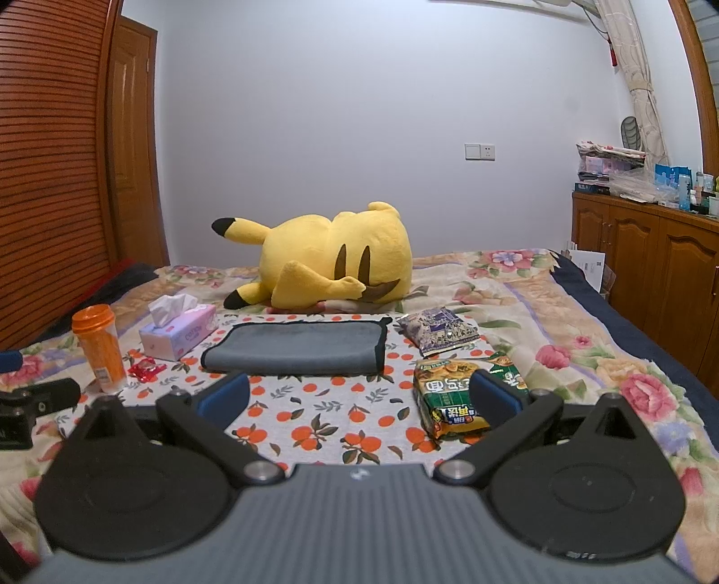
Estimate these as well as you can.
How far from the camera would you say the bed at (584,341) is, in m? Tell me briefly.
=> Its depth is about 0.56 meters.
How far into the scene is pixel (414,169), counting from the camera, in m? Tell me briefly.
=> 1.71 meters, roughly.
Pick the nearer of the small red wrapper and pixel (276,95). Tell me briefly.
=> The closer one is the small red wrapper.
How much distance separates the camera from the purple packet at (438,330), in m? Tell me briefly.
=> 0.57 meters.
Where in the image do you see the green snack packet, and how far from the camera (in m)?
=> (454,395), 0.37 meters
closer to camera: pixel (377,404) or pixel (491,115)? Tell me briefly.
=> It's pixel (377,404).
